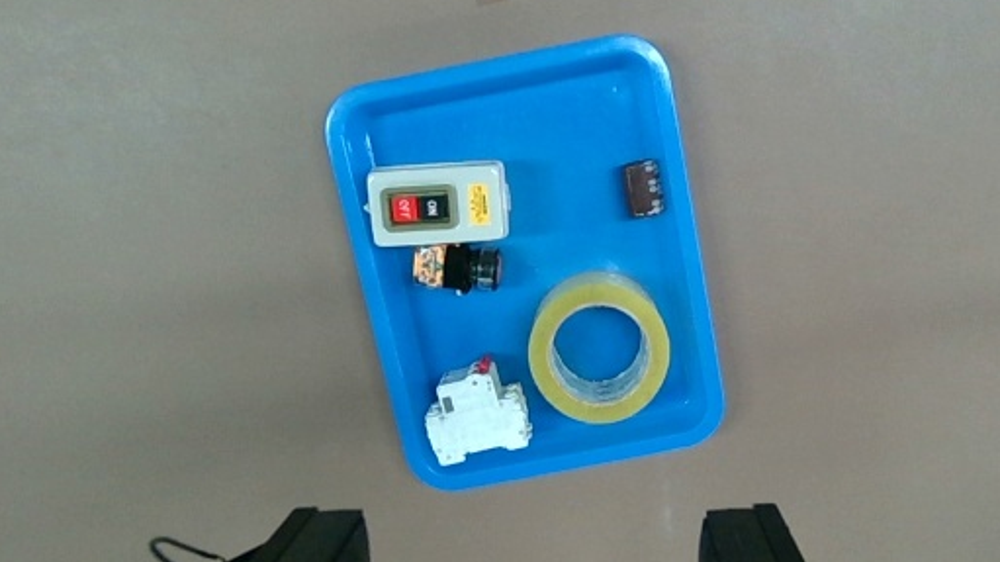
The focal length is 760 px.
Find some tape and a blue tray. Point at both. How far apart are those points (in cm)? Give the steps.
Tape: at (588, 400), depth: about 60.1 cm
Blue tray: at (566, 114), depth: about 60.1 cm
Offset in the image plane: about 22.7 cm
Depth offset = 60.1 - 60.1 = 0.0 cm
Straight-line distance = sqrt(offset in the image plane^2 + depth offset^2) = sqrt(22.7^2 + 0.0^2) = 22.7 cm
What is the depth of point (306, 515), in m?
0.195
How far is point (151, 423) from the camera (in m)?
0.643
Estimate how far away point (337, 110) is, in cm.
57.0
